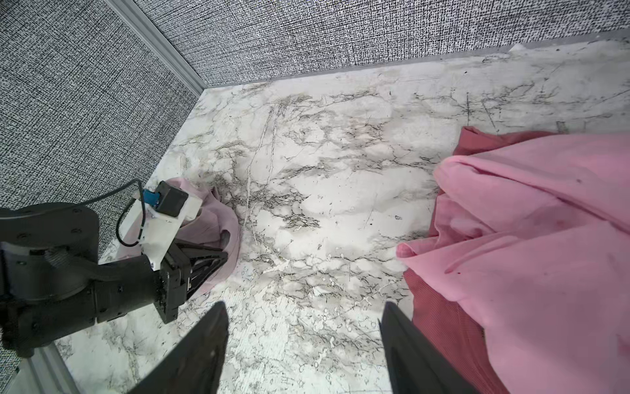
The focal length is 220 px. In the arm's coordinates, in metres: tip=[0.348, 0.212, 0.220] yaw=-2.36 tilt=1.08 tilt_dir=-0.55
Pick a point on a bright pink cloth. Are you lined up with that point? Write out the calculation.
Bright pink cloth: pixel (528, 253)
Where the gripper would land if lowered vertically: (376, 328)
Error right in the image ~ 0.123 m
Error up in the image ~ 0.036 m
Image right, in the arm's axes = (cos(yaw), sin(yaw)) = (cos(-2.36), sin(-2.36)) = (-0.710, -0.704)
Image up, in the arm's axes = (-sin(yaw), cos(yaw)) = (0.704, -0.710)
Move = error right * image right + error up * image up = 0.123 * (-0.710, -0.704) + 0.036 * (0.704, -0.710) = (-0.062, -0.112) m
Goal = tip + move = (0.348, 0.212) + (-0.062, -0.112) = (0.286, 0.100) m
Length of the move = sqrt((-0.062)**2 + (-0.112)**2) = 0.128 m
Lined up (within 0.02 m)? 0.128 >= 0.02, so no
